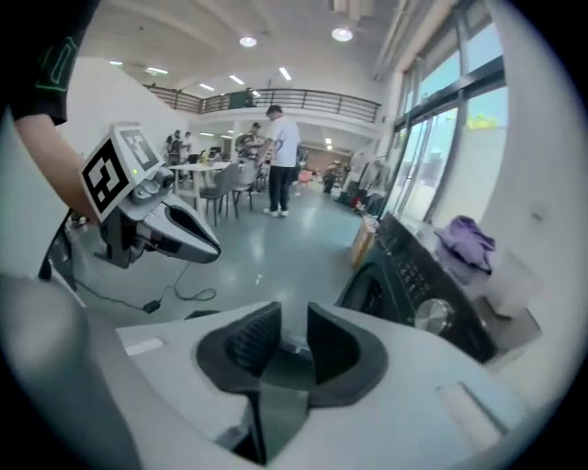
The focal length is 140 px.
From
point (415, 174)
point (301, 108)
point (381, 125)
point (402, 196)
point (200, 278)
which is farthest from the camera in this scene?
point (301, 108)

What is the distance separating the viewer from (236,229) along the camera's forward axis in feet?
5.729

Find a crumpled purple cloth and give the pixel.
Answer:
(467,241)

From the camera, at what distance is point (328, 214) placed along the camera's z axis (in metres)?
2.993

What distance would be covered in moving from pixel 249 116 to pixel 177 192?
452.6 cm

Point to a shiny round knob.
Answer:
(432, 314)

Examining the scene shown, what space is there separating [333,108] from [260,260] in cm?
536.1

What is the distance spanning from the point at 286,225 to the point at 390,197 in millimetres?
2500

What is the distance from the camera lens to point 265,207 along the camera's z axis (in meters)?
2.635

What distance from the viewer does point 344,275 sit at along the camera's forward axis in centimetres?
136.0

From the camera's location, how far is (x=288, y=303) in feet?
3.251

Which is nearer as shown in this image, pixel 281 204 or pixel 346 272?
pixel 346 272

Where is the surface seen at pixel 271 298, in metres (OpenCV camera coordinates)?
(-0.181, 0.509, 0.995)

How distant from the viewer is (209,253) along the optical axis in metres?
0.165

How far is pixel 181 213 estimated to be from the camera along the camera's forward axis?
0.162 meters

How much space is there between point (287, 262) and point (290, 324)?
633 mm

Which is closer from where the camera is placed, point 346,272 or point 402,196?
point 346,272

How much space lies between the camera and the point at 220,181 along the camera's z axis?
4.202ft

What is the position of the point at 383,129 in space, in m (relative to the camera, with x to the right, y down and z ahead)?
(2.452, -2.855, 2.903)
